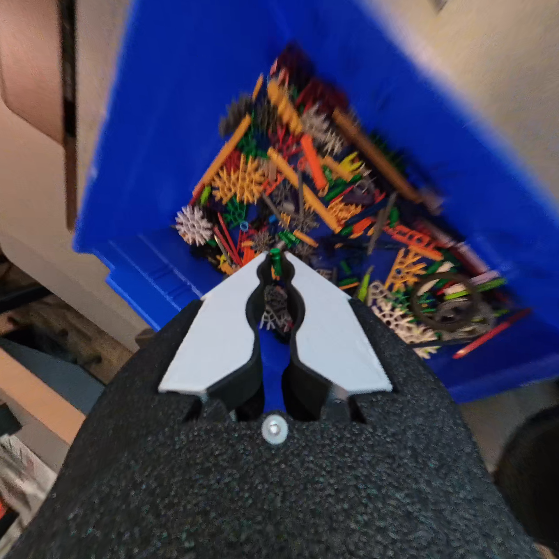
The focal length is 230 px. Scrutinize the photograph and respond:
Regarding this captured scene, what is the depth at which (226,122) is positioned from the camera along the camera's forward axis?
0.179 metres

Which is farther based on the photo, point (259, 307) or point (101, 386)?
point (101, 386)

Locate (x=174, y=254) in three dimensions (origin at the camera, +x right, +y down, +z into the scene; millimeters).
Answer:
(-104, -24, 232)

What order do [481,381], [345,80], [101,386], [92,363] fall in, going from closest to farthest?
[345,80], [481,381], [101,386], [92,363]

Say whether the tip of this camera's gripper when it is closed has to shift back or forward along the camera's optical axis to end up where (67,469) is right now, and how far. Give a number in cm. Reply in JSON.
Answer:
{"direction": "back", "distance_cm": 10.3}

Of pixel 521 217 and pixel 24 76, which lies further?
pixel 24 76

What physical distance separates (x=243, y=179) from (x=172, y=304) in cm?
12.7

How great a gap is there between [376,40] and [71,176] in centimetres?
36.4

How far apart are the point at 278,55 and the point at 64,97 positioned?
0.246 metres

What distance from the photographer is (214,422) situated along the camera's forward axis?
0.052 meters

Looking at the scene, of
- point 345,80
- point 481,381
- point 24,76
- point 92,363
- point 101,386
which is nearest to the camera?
point 345,80

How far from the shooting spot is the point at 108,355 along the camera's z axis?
1996 mm

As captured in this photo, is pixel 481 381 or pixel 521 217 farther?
pixel 481 381

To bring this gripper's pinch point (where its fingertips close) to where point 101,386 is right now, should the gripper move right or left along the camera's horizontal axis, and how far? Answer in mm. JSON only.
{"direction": "left", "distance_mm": 291}

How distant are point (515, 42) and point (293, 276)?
0.605ft

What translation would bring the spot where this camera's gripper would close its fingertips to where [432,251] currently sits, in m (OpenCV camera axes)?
(0.117, -0.006, 0.028)

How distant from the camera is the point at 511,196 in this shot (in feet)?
0.310

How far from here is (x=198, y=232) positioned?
235 mm

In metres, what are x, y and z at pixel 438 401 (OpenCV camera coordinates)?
(0.041, 0.031, 0.060)

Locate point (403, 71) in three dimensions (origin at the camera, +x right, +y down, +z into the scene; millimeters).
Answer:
(46, -77, 87)

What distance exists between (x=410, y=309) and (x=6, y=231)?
1.987 feet

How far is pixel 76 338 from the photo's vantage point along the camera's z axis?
2050mm

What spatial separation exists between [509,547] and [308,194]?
190 mm

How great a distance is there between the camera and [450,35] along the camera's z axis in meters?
0.140

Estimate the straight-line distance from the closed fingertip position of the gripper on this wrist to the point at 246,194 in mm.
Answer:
90

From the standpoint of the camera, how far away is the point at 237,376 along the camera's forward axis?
0.067 meters

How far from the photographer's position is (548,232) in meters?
0.094
